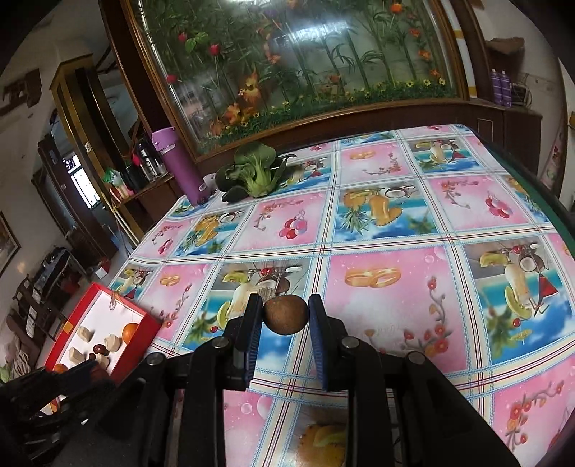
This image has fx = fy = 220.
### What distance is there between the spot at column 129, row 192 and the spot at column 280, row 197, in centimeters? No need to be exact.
174 centimeters.

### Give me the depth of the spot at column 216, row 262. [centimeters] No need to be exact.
29 centimeters.

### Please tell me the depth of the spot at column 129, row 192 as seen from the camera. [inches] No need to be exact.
58 inches.

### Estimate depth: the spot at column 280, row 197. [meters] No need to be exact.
0.38 meters.

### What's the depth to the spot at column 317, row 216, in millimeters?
292 millimeters.

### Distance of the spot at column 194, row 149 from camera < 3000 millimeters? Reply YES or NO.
YES.

